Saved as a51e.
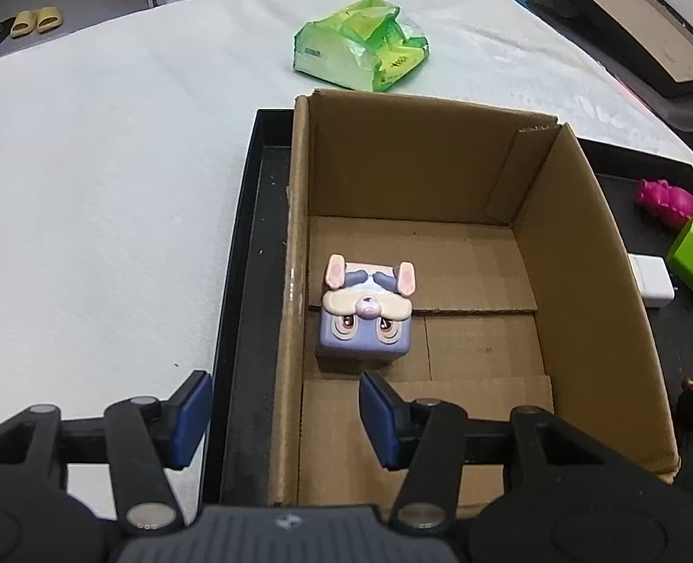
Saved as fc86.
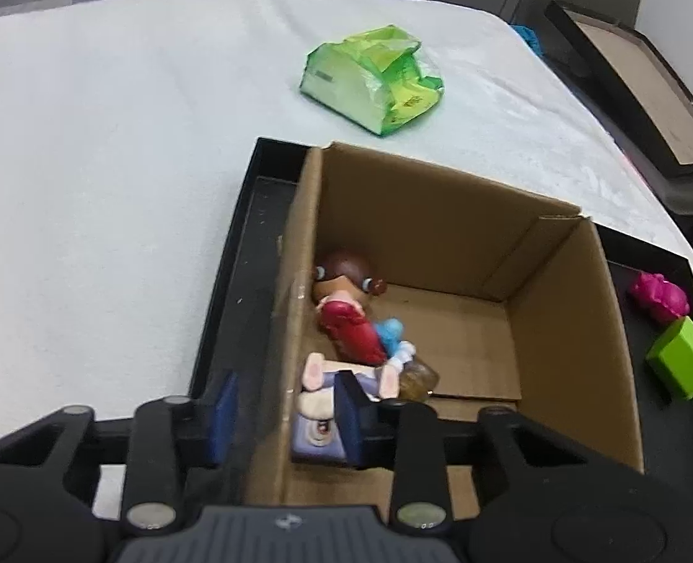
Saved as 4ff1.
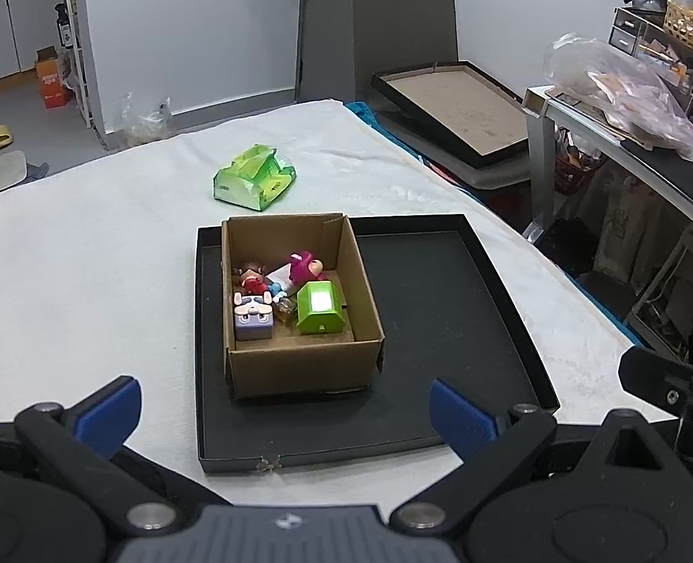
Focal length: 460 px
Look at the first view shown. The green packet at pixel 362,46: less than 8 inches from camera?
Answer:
no
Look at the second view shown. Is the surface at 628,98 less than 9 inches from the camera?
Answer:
no
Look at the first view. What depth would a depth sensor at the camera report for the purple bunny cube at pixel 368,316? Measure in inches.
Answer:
Depth: 8.2 inches.
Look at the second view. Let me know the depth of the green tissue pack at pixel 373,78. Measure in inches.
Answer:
Depth: 13.5 inches.
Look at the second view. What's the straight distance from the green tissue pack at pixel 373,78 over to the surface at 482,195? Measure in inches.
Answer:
Estimated: 7.1 inches.
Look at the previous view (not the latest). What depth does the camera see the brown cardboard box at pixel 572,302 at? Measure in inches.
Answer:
It's about 8.7 inches away.
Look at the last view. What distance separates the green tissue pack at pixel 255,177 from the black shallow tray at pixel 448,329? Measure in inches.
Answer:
Estimated: 15.2 inches.
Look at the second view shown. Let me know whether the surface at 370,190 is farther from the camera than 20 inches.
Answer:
no
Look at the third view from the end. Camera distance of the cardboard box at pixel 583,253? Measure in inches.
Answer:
It's roughly 8.3 inches from the lens.
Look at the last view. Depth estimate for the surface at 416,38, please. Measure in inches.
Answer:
43.4 inches from the camera.
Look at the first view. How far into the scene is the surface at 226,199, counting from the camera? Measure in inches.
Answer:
12.0 inches, roughly.
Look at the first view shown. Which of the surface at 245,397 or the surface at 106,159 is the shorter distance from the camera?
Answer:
That would be the surface at 245,397.
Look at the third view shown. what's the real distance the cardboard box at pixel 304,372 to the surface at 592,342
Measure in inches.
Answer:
Just about 16.5 inches.
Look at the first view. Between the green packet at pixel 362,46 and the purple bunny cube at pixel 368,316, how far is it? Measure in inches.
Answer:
The distance is about 10.4 inches.
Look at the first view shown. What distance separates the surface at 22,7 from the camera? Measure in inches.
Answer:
Roughly 55.6 inches from the viewpoint.
